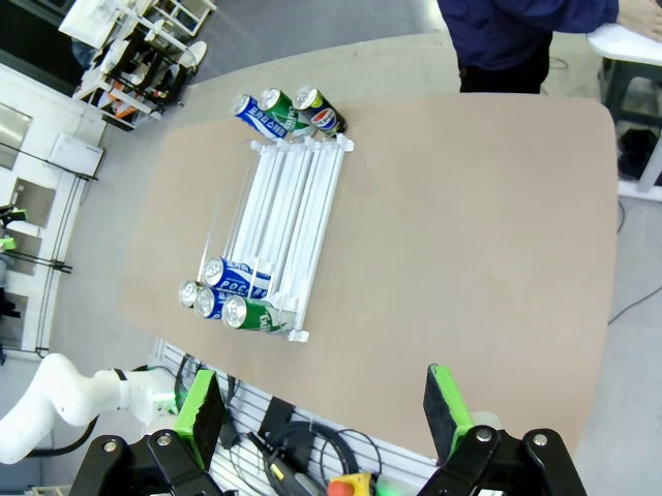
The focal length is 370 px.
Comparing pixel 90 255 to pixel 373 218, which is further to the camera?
pixel 90 255

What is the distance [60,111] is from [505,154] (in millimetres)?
4368

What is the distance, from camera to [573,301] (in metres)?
0.44

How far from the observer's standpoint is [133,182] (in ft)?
9.43

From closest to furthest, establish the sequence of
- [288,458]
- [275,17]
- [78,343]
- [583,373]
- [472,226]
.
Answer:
[583,373], [472,226], [288,458], [275,17], [78,343]

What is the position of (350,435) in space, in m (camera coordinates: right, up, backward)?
(0.034, -0.362, -0.717)

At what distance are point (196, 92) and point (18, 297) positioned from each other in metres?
2.84

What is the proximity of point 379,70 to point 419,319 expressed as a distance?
165.6 centimetres

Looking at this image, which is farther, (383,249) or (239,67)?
(239,67)

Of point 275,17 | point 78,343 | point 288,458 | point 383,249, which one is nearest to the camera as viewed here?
point 383,249

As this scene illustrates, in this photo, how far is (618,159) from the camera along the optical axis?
43.78 inches

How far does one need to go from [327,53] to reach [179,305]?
182.6 cm

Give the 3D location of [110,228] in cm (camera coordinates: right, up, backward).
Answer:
(-197.1, 27.1, -291.8)

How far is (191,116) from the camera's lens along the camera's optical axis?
2637 millimetres

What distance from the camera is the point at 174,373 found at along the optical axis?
101.5 cm

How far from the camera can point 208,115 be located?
8.250ft

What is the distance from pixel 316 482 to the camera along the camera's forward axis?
72.3cm

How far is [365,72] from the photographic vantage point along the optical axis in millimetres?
1848

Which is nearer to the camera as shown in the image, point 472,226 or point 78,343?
point 472,226

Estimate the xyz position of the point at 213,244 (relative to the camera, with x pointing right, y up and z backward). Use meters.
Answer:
(-0.273, 0.035, -0.830)

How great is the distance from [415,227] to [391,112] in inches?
9.20

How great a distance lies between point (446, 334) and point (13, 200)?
13.783 feet

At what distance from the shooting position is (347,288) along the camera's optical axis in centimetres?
62.9
